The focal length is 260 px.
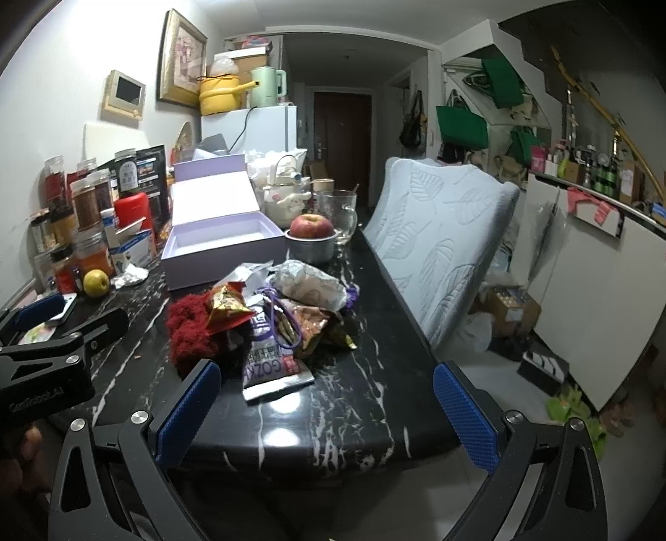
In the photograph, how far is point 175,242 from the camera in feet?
1.684

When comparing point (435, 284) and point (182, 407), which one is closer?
point (182, 407)

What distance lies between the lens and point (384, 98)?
3.134 meters

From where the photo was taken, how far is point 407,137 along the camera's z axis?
7.031 ft

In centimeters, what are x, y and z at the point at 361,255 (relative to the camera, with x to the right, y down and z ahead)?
(5.6, -2.9, 51.4)

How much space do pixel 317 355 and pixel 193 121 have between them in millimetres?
1468

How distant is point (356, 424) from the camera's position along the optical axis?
0.618 ft

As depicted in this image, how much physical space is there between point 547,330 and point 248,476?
1.705m

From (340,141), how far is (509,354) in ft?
12.006

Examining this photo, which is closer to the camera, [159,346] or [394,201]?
[159,346]

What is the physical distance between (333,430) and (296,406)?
4.1 cm

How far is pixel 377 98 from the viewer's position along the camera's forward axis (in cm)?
334.0

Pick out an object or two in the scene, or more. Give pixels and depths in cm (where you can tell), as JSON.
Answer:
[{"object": "white patterned bag", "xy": [310, 284], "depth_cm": 28.4}, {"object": "quilted cushion", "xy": [438, 246], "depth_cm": 50.0}, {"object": "glass mug", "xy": [339, 215]}, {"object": "open lilac box", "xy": [224, 246], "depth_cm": 39.7}, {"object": "silver snack packet", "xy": [274, 364], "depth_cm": 22.6}]

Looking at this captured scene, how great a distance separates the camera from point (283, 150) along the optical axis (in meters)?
1.208

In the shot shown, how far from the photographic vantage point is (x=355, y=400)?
0.699 ft

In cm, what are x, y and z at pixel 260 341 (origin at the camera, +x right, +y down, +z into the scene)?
(-7.0, 6.8, 23.5)

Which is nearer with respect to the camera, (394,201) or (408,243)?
(408,243)

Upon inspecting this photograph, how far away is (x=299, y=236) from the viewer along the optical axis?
43.1cm
